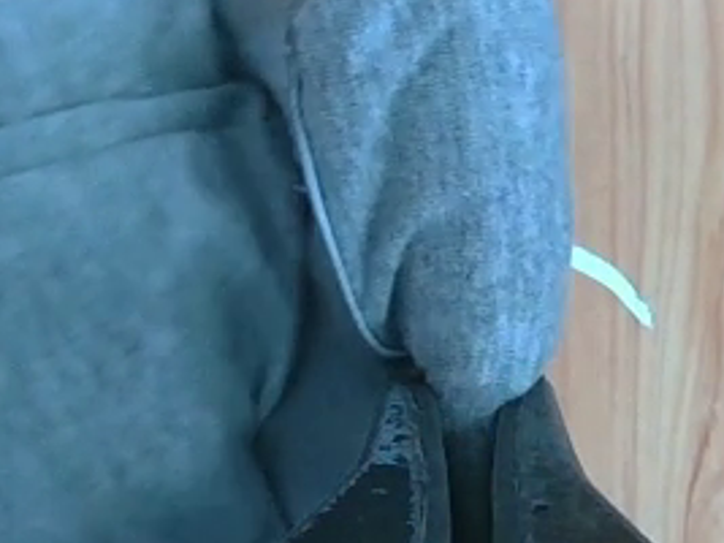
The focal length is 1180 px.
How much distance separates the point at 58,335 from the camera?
14.3cm

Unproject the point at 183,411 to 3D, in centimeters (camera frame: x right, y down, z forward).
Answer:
(-2.2, 1.7, 15.0)

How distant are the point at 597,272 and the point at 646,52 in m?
0.038

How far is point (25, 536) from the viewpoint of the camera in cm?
14.2

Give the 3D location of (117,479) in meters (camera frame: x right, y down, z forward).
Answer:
(-0.029, 0.025, 0.147)

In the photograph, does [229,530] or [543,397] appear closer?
[543,397]

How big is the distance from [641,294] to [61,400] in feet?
0.329

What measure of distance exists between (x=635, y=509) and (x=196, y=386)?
0.288 feet

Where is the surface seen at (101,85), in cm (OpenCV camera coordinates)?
(-3.1, -2.3, 14.7)

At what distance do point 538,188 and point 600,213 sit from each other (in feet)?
0.228

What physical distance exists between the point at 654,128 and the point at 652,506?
0.066 metres

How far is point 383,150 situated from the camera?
0.411 feet

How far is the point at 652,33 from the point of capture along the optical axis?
0.195 meters

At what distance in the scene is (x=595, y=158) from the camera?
7.56 inches

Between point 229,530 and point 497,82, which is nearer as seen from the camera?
point 497,82

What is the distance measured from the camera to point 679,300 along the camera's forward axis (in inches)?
7.92

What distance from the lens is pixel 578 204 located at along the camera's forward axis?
0.191 meters

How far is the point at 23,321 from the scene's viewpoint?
141 mm

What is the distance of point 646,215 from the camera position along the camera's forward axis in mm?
197

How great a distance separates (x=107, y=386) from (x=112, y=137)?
1.20 inches
